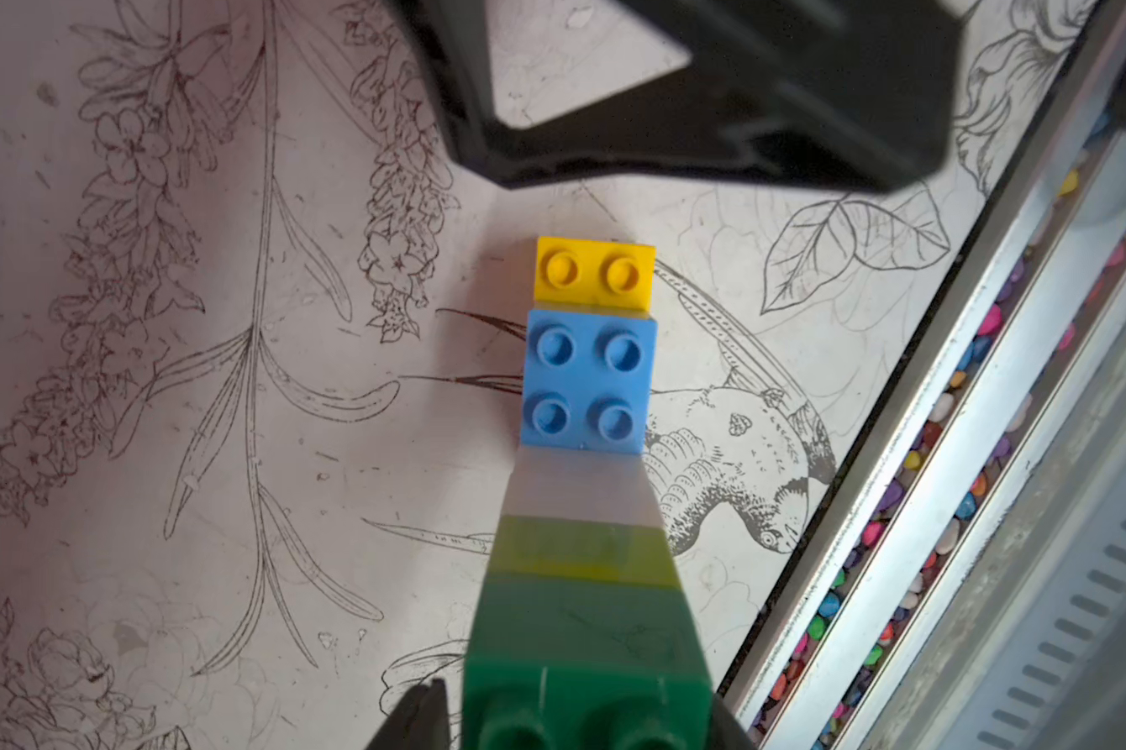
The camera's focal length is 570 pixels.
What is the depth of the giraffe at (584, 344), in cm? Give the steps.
Real size ≈ 3.1 cm
Edge pixels: (526, 339), (655, 352)
Size in the image = √((655 − 526)² + (352 − 339)²) = 130 px
Distance from the camera = focal length × real size ÷ size in the image = 570 × 3.1 ÷ 130 = 13.6 cm
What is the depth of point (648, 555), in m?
0.096
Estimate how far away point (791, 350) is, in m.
0.201
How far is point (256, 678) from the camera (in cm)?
22.3
